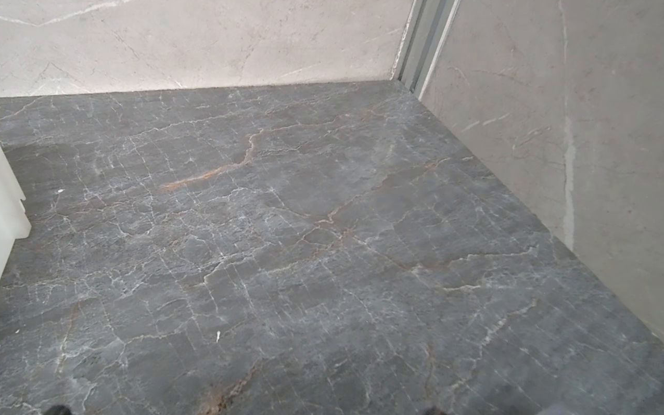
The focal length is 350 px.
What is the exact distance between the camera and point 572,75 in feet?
1.159

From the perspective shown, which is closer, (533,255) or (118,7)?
(533,255)

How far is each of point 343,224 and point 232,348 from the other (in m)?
0.122

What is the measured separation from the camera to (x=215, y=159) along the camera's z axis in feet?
0.972

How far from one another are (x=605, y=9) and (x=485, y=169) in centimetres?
13.3

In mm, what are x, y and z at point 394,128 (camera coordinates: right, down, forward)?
(58, -75, 386)

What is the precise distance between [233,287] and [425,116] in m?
0.290

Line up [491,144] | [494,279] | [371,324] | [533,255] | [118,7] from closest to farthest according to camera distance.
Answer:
[371,324]
[494,279]
[533,255]
[118,7]
[491,144]

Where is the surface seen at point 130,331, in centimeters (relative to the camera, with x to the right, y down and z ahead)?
(-11.3, 6.6, 17.4)

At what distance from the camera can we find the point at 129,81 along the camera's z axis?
0.383 metres

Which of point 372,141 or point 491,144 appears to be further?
point 491,144

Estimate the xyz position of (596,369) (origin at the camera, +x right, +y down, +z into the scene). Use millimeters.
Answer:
(140, 84, 228)

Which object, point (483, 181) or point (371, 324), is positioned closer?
point (371, 324)

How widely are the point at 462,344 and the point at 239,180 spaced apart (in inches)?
7.42

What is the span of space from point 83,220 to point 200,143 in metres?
0.123

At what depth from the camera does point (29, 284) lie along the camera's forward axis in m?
0.176

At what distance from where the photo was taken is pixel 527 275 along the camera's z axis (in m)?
0.269

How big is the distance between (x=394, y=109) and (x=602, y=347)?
0.868 ft

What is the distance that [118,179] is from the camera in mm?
256

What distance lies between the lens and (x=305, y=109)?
15.28 inches

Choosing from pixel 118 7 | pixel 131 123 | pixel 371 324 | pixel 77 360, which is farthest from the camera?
pixel 118 7

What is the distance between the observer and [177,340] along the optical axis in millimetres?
178

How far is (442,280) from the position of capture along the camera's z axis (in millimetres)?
251
